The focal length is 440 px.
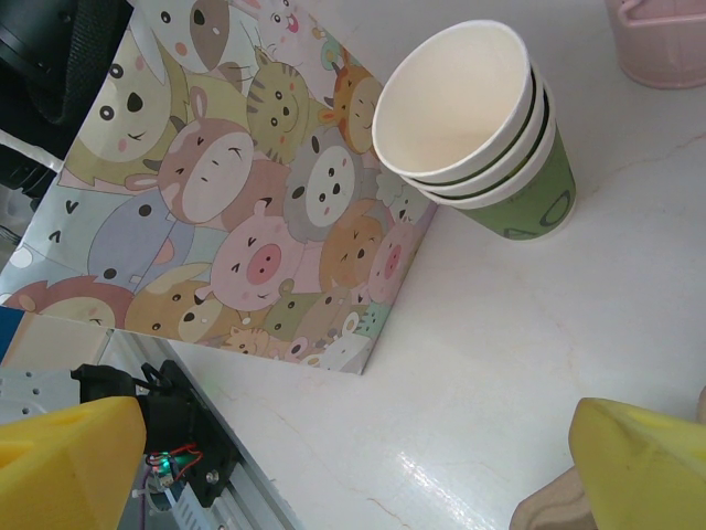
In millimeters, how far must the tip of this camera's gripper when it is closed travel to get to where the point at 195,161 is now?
164

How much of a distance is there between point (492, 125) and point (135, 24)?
0.193m

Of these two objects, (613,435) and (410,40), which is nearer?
(613,435)

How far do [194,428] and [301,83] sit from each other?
406 mm

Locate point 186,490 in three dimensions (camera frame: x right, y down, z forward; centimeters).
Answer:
(-18.5, 25.5, 48.6)

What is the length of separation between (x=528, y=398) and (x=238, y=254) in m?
0.210

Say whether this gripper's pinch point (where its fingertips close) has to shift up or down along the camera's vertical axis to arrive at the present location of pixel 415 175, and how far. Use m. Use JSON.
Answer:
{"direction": "up", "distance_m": 0.079}

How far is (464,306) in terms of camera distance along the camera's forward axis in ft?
1.103

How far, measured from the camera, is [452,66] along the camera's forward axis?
243 millimetres

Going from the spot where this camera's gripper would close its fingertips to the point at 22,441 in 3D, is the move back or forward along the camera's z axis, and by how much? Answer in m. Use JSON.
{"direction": "back", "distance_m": 0.022}

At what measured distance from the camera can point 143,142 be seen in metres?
0.194

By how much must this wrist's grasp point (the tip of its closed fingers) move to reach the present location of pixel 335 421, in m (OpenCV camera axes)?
(-0.015, 0.105, 0.289)

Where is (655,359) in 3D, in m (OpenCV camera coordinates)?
(0.179, 0.055, 0.251)

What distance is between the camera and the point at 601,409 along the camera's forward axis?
84 millimetres

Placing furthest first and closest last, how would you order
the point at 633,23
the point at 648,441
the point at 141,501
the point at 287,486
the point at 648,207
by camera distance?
the point at 141,501, the point at 287,486, the point at 648,207, the point at 633,23, the point at 648,441

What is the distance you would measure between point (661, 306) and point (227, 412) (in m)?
0.417

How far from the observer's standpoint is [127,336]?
0.681 metres

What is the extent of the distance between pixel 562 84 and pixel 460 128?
132mm

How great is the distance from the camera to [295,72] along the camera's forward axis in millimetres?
238

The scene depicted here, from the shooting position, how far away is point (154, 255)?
8.46 inches

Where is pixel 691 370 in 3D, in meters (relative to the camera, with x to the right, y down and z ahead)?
(0.190, 0.059, 0.240)

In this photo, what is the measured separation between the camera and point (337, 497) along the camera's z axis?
360 millimetres

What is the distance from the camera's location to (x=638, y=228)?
0.276m

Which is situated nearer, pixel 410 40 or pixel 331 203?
pixel 331 203

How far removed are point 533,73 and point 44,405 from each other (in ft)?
1.460

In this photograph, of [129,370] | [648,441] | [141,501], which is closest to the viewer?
[648,441]
